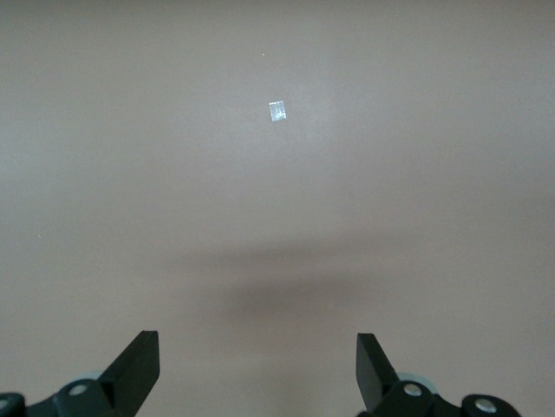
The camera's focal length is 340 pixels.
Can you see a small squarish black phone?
No.

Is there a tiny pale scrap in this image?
Yes.

